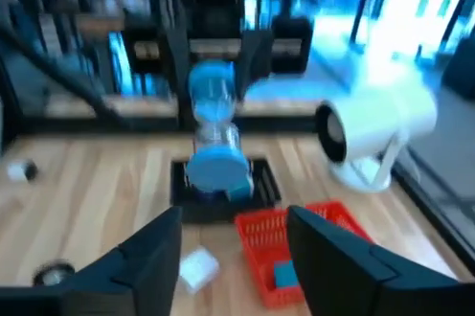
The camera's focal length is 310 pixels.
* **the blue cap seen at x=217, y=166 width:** 0.043 m
